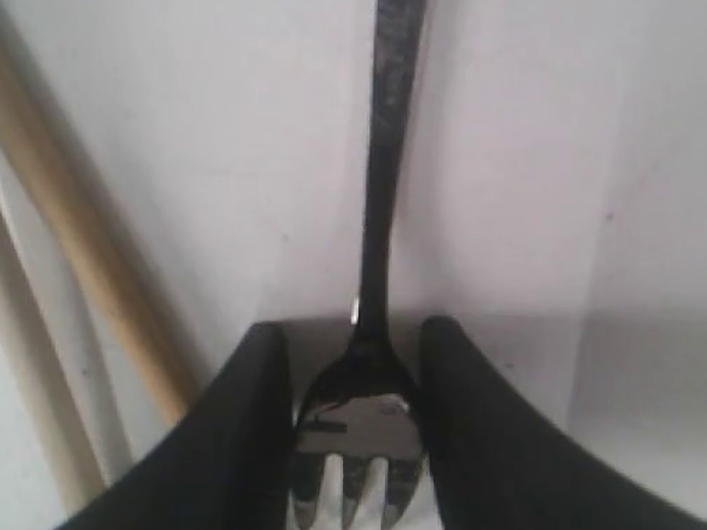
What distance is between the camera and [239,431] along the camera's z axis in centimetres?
8.7

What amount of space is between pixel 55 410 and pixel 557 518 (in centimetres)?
9.4

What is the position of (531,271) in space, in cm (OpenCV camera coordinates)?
(3.1, 0.1, 11.8)

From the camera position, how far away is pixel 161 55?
0.333 feet

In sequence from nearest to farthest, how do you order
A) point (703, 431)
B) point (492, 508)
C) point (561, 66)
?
point (492, 508)
point (561, 66)
point (703, 431)

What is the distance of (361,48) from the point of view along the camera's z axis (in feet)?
0.33

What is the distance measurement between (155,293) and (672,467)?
103 millimetres

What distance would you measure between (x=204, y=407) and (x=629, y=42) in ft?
0.27

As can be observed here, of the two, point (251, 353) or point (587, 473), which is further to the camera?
point (251, 353)

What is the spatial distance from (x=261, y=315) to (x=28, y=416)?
4.8cm

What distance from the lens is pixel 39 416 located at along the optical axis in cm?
12.7

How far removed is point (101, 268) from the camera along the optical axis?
0.11 meters

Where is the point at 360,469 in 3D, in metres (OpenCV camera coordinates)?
(0.001, 0.036, 0.123)

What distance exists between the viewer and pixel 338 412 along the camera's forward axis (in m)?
0.12

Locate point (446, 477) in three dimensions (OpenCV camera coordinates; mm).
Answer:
(14, 31, 104)

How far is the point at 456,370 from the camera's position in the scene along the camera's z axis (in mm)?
99

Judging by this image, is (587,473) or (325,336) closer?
(587,473)

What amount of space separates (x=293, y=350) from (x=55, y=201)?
4.7 centimetres

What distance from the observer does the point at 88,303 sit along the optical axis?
119mm

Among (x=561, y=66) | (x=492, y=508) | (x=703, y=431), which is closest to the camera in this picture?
(x=492, y=508)

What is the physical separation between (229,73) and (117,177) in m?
0.03

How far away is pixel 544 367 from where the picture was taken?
0.416 feet

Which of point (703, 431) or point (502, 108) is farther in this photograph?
point (703, 431)
